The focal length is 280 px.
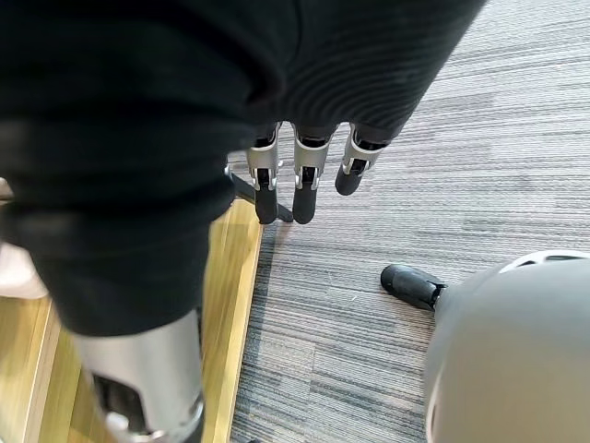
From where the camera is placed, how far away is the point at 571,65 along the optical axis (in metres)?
0.481

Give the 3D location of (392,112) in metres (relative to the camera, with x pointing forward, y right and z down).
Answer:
(0.073, 0.027, -0.031)

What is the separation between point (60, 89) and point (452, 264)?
58.3cm

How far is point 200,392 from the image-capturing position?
68 mm

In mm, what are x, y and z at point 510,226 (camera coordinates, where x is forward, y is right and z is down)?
(483, 386, -11)

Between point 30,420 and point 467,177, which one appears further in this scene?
point 467,177

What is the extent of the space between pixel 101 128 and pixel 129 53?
0.034 ft

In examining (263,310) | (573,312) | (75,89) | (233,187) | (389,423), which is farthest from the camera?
(263,310)

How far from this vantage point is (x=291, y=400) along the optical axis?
1.947 feet

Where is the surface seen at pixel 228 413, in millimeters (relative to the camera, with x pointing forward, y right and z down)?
(548, -117, 356)

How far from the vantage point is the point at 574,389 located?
0.322 feet

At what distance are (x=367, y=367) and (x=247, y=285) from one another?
286 mm

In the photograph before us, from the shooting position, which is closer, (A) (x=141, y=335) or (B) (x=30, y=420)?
(A) (x=141, y=335)

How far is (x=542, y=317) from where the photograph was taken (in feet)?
0.385

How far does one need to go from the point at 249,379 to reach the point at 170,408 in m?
0.662

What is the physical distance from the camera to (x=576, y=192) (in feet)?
1.477

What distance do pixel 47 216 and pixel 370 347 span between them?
586 mm

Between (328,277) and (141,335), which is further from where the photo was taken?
(328,277)

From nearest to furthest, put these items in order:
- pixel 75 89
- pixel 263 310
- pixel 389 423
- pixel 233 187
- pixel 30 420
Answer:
pixel 75 89 → pixel 233 187 → pixel 30 420 → pixel 389 423 → pixel 263 310

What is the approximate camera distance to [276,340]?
24.98 inches

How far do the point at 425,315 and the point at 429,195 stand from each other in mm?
229

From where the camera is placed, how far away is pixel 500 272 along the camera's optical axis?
0.551ft

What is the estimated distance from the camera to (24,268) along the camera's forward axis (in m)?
0.254
